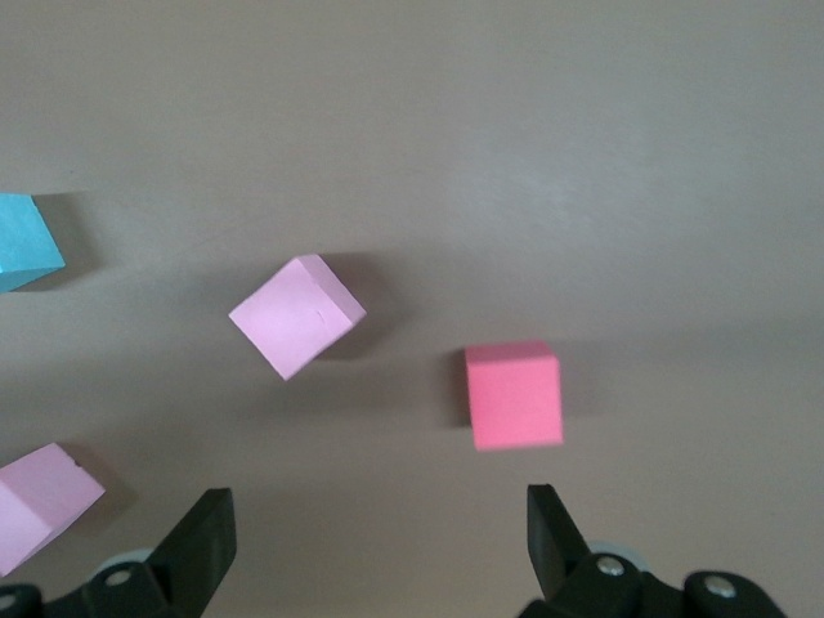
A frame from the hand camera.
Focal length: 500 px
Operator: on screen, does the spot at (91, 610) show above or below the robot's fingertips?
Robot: Below.
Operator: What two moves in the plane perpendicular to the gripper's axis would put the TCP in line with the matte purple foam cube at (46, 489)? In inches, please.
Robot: Left 11.0 in, down 4.2 in.
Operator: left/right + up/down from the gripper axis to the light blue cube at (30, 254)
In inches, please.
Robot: Left 10.9 in, up 3.1 in.
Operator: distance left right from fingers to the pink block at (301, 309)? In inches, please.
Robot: Left 2.5 in.
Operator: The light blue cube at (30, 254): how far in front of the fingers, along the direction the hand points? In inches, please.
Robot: 8.7 in.
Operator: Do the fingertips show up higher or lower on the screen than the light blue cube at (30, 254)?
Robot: Lower.
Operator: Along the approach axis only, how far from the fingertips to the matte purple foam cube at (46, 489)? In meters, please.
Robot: 0.219 m.
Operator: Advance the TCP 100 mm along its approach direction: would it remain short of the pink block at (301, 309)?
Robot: Yes.
